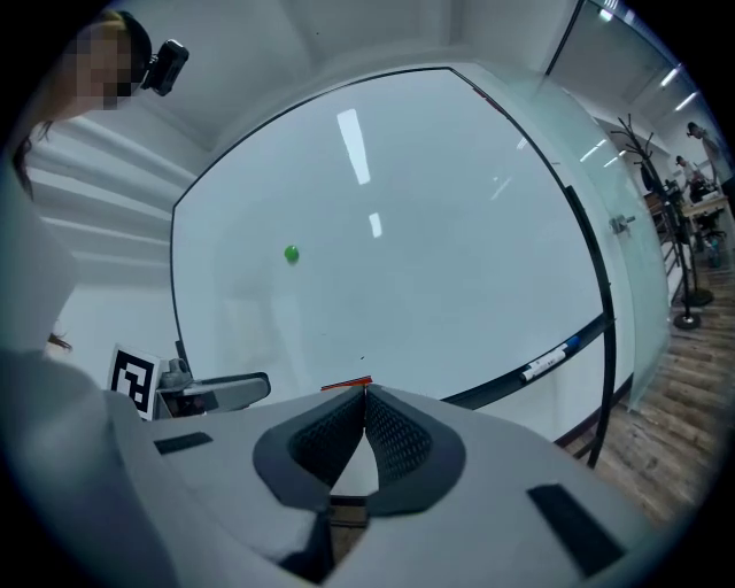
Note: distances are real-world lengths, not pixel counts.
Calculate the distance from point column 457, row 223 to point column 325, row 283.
10.6 inches.
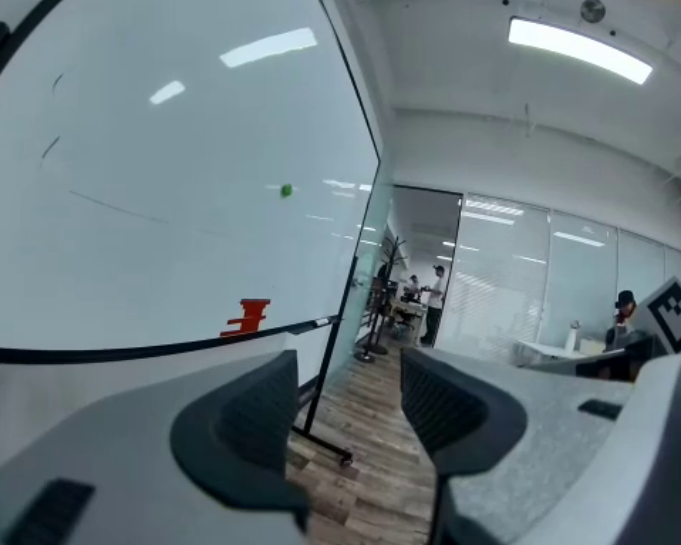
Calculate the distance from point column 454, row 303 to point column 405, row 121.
101.3 inches.
